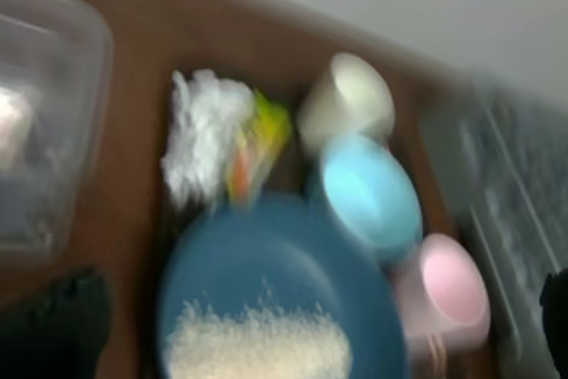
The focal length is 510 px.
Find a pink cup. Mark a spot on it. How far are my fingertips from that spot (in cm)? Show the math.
Where the fingertips would meet: pixel (320, 296), depth ≈ 9.5 cm
Pink cup: pixel (442, 299), depth ≈ 42.0 cm
Ahead = object depth - fingertip depth = 42.0 - 9.5 = 32.5 cm
Right of the fingertips ≈ 9.7 cm
Down from the fingertips ≈ 11.8 cm
Distance = √(ahead² + right² + down²) = √(32.5² + 9.7² + 11.8²) = 35.9 cm
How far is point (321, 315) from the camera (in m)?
0.422
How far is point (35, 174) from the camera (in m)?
0.355
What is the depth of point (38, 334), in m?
0.078
